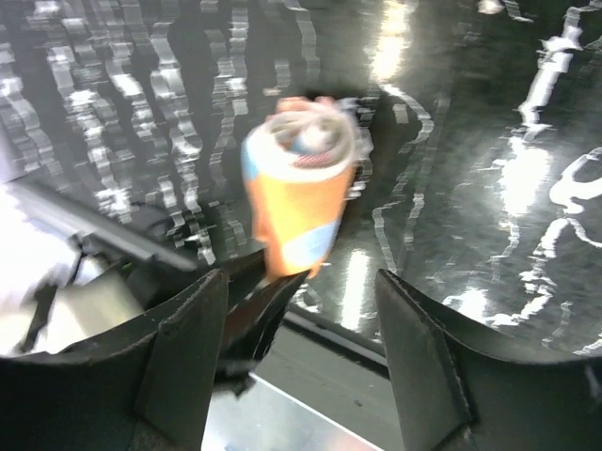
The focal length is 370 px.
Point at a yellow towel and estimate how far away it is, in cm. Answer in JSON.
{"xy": [299, 157], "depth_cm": 19.5}
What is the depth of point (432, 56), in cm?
19.0
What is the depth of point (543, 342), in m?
0.240
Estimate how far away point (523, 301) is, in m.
0.233
